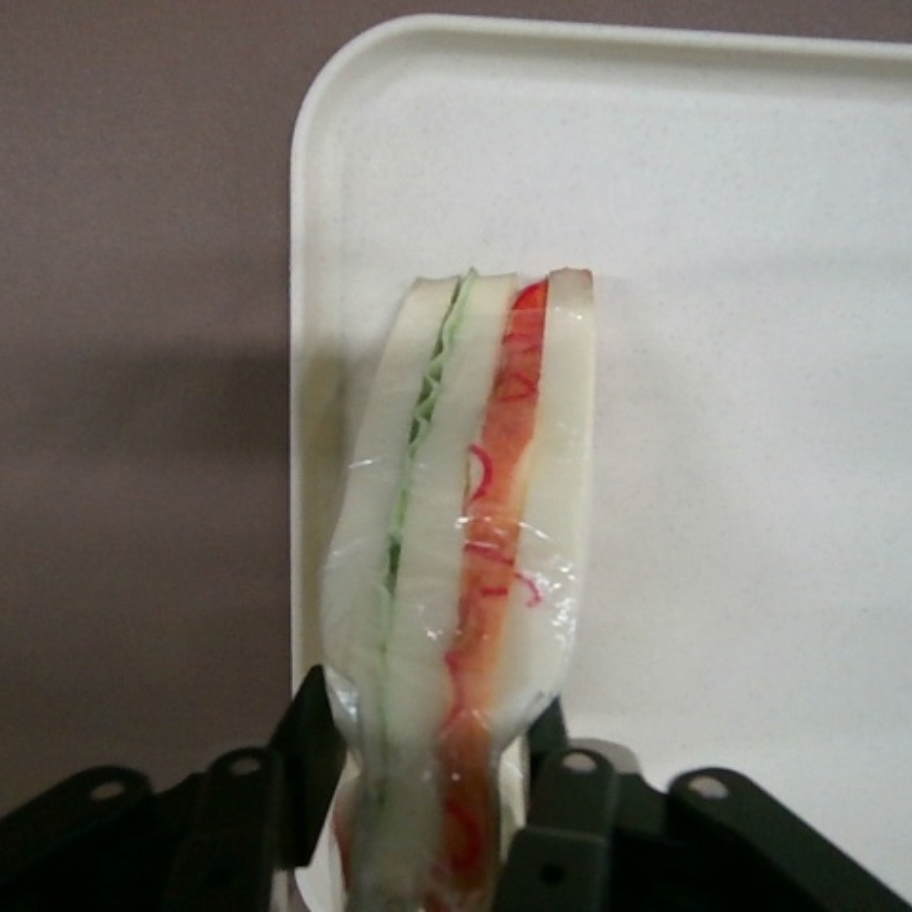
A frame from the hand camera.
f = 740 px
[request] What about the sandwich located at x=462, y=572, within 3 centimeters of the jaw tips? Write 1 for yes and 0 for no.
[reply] 0
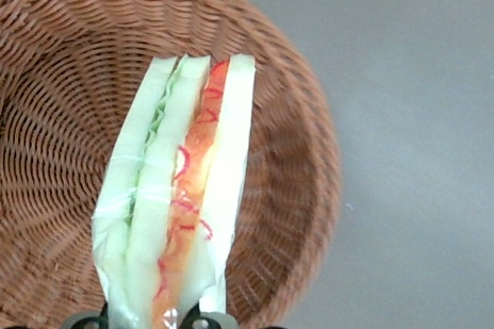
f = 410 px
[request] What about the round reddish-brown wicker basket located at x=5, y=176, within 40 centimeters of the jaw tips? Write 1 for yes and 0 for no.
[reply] 1
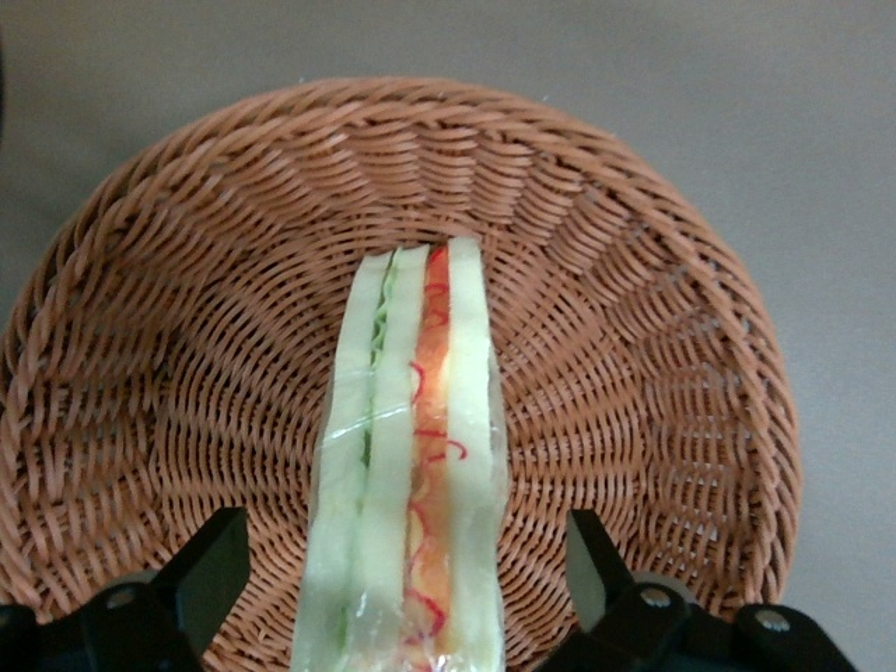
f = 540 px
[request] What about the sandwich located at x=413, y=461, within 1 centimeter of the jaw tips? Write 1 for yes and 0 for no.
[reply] 0
